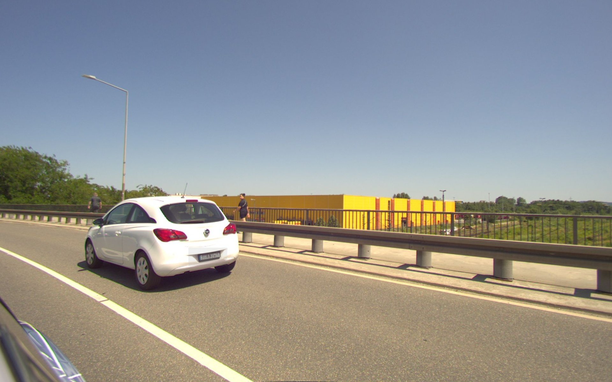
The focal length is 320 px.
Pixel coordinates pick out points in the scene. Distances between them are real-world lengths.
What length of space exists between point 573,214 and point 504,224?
1287 mm

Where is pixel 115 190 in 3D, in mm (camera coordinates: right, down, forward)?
(-31937, 92, 54722)

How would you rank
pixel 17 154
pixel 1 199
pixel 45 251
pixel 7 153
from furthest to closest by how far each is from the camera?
1. pixel 7 153
2. pixel 17 154
3. pixel 1 199
4. pixel 45 251

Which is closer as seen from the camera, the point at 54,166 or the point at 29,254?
the point at 29,254

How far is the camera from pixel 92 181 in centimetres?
5723

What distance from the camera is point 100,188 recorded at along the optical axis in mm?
61714

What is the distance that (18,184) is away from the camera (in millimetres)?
38078

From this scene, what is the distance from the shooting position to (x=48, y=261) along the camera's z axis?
7458mm

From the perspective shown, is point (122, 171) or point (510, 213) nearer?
point (510, 213)

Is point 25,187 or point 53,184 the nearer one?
point 25,187

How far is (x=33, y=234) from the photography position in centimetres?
1372

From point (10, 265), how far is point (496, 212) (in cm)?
1131

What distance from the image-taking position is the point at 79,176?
46792mm

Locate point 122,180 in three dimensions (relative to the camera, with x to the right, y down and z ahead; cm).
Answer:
(-1167, -61, 2072)

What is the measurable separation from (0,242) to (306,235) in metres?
11.2

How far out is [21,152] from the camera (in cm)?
4604

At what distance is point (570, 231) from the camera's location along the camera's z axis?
676 cm

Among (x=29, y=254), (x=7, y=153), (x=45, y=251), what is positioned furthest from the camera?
(x=7, y=153)

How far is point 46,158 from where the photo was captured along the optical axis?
42036 millimetres

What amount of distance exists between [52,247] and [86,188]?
1843 inches

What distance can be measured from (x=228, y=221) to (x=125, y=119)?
19.9 metres

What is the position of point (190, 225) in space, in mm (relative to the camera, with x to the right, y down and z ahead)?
(-1571, 496, 4521)

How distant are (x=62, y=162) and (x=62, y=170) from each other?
1.06m
